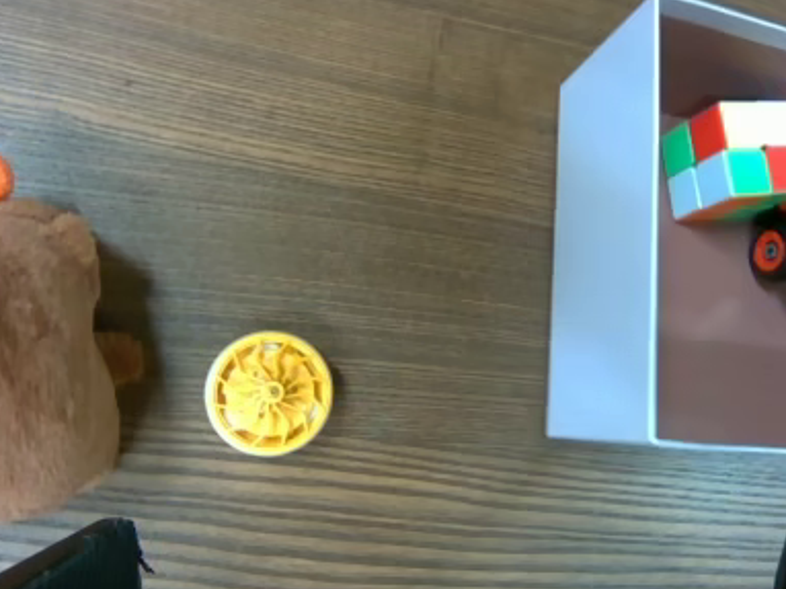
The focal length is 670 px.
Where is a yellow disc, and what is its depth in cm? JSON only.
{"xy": [267, 378], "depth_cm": 27.1}
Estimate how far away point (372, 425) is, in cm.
30.9
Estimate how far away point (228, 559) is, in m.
0.282
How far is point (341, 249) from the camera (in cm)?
31.5
